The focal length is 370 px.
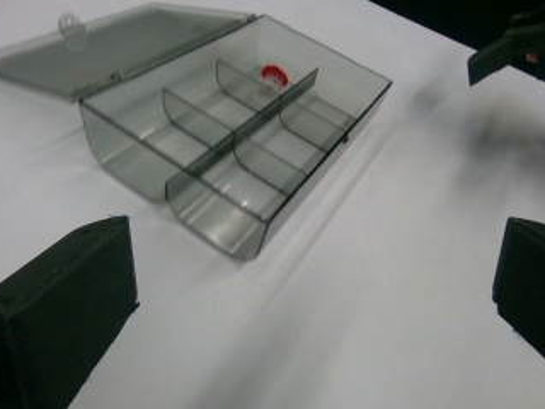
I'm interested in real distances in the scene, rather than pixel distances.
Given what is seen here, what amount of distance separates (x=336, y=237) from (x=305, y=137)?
87 millimetres

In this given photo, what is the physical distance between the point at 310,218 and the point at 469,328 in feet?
0.376

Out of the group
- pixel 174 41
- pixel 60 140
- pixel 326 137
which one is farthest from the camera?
pixel 174 41

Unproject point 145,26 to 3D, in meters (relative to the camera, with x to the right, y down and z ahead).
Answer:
(-0.115, -0.162, 0.338)

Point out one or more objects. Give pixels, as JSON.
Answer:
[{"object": "box", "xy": [234, 128]}]

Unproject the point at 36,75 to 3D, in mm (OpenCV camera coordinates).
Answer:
(-169, -92, 267)

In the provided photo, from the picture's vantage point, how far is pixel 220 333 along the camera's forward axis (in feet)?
0.601

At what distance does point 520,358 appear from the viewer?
20.9 centimetres

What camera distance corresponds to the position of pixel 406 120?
1.113ft

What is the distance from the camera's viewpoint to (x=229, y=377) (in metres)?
0.171

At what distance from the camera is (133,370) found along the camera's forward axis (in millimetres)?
165

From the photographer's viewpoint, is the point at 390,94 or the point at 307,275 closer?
the point at 307,275

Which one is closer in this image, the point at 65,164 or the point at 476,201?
the point at 65,164

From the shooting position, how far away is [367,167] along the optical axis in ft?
0.936

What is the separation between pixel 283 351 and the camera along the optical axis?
0.604 ft

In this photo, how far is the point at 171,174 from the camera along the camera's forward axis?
18.9 cm

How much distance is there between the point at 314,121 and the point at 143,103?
121 mm

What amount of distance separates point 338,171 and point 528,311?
205mm
